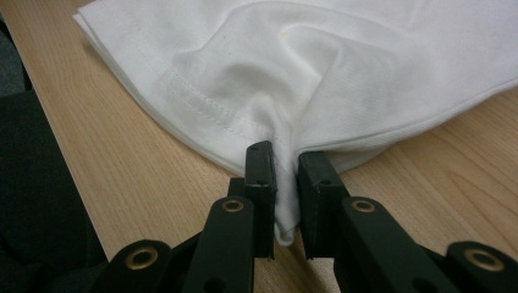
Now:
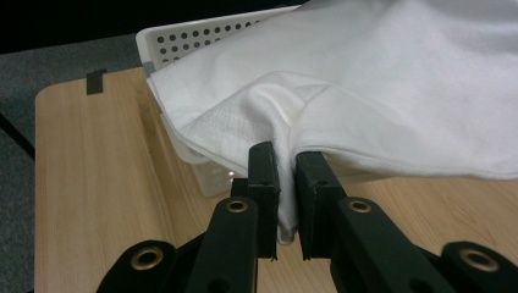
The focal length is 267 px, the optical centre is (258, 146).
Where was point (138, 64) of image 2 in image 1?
out of view
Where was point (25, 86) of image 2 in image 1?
out of view
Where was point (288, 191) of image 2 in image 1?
moved
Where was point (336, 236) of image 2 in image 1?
on the gripper
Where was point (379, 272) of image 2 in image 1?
on the gripper
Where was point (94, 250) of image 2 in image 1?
out of view
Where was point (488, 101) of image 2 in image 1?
out of view
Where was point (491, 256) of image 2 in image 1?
on the gripper
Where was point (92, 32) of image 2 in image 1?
out of view
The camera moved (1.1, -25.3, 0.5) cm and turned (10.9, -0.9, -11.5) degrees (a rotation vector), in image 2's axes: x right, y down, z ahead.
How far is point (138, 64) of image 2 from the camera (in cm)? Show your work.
In image 1: out of view, so can't triangulate
Depth by eye: about 132.9 cm
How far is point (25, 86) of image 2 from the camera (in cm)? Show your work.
In image 1: out of view, so can't triangulate
Depth by eye: about 119.8 cm
